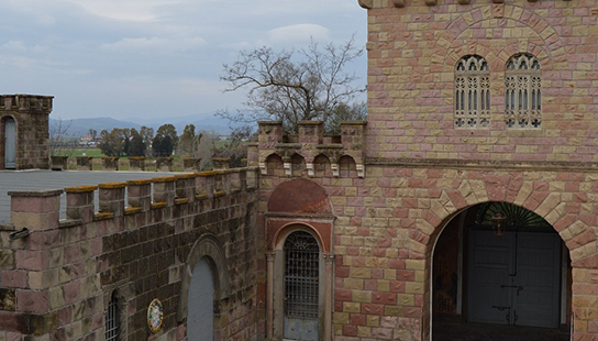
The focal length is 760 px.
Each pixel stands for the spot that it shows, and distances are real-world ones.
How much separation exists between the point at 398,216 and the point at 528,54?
406 centimetres

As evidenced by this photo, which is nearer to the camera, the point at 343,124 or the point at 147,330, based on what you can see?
the point at 147,330

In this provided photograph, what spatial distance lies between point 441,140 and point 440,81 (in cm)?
117

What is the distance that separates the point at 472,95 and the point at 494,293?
683 centimetres

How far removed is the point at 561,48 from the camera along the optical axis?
14.8 meters

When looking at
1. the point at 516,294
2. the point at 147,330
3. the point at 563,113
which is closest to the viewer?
the point at 147,330

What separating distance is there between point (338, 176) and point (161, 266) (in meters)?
5.04

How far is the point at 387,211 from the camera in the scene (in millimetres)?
15723

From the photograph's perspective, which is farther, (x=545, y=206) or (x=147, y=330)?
(x=545, y=206)

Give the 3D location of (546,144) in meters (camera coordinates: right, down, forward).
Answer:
(4.75, -0.50, 14.88)

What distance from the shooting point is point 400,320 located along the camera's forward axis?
51.6 ft

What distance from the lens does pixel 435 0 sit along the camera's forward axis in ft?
50.1

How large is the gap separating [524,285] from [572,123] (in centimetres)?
637

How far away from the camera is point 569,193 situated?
14.8 m

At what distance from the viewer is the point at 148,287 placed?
11767 mm

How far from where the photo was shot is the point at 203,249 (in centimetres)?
1370

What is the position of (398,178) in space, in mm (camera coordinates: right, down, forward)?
(2017, 164, 15634)

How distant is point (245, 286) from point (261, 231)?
125 cm

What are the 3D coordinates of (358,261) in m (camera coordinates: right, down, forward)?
(1.23, 1.87, 15.88)

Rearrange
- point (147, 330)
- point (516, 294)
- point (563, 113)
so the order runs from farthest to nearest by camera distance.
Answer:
point (516, 294) → point (563, 113) → point (147, 330)

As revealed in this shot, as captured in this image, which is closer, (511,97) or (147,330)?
(147,330)

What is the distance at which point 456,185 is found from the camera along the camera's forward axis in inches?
603

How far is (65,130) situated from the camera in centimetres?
5225
